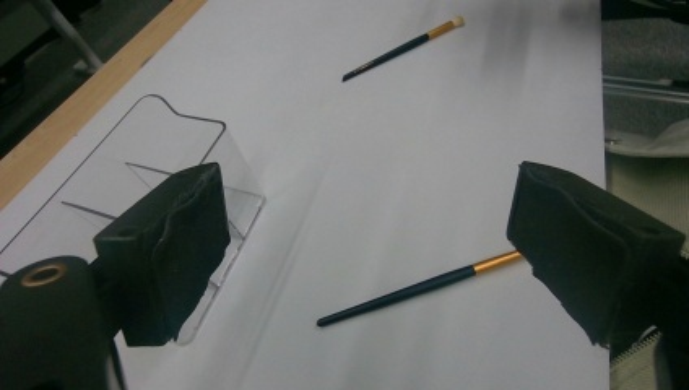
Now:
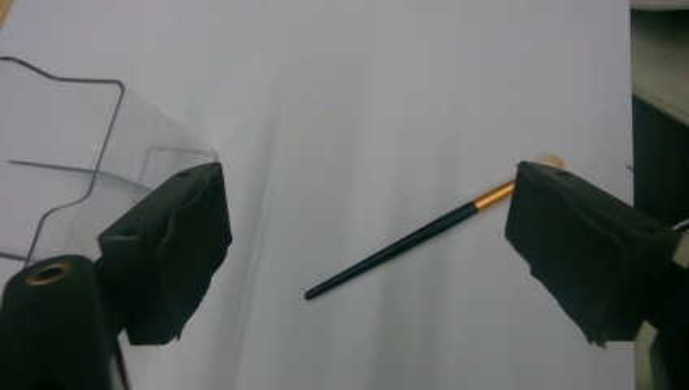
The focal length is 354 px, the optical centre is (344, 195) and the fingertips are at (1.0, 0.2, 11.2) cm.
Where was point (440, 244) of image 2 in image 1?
[438, 297]
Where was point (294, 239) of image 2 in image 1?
[316, 274]
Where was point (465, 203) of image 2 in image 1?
[465, 266]
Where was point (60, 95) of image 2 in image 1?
[177, 127]
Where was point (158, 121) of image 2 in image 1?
[234, 159]
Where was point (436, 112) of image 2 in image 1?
[449, 190]
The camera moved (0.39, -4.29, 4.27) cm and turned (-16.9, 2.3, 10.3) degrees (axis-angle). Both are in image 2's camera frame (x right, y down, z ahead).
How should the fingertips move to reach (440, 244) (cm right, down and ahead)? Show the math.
In image 1: (438, 297)
Lens distortion: small
Without the rotation = (438, 297) rotated by (16.9, -2.3, -10.3) degrees = (427, 174)
Parallax in y = 174 − 244 = -70 px
Pixels from centre = 174 − 195 = -21 px
Depth = (focal length × move down − pixels from centre × move ahead) ÷ parallax = (354 × (-4.29) − (-21) × 4.27) ÷ (-70) = (-1518.66 − (-89.67)) ÷ (-70) = -1428.99 ÷ (-70) = 20.4 cm
Right of the camera = (x − centre x) × depth ÷ focal length = (440 − 344) × 20.4 ÷ 354 = 5.5 cm
Down from the camera = (y − centre y) × depth ÷ focal length = (244 − 195) × 20.4 ÷ 354 = 2.8 cm
Offset = (right, down, depth) − fingertips = (5.5, 2.8, 20.4) − (1.0, 0.2, 11.2) = (4.5, 2.6, 9.2) cm
Would the fingertips close on that exact spot? no
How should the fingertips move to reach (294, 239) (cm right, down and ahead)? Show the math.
In image 1: (316, 274)
Lens distortion: small
Without the rotation = (316, 274) rotated by (16.9, -2.3, -10.3) degrees = (307, 174)
Parallax in y = 174 − 239 = -65 px
Pixels from centre = 174 − 195 = -21 px
Depth = (focal length × move down − pixels from centre × move ahead) ÷ parallax = (354 × (-4.29) − (-21) × 4.27) ÷ (-65) = (-1518.66 − (-89.67)) ÷ (-65) = -1428.99 ÷ (-65) = 22.0 cm
Right of the camera = (x − centre x) × depth ÷ focal length = (294 − 344) × 22.0 ÷ 354 = -3.1 cm
Down from the camera = (y − centre y) × depth ÷ focal length = (239 − 195) × 22.0 ÷ 354 = 2.7 cm
Offset = (right, down, depth) − fingertips = (-3.1, 2.7, 22.0) − (1.0, 0.2, 11.2) = (-4.1, 2.5, 10.8) cm
Would the fingertips close on that exact spot? no
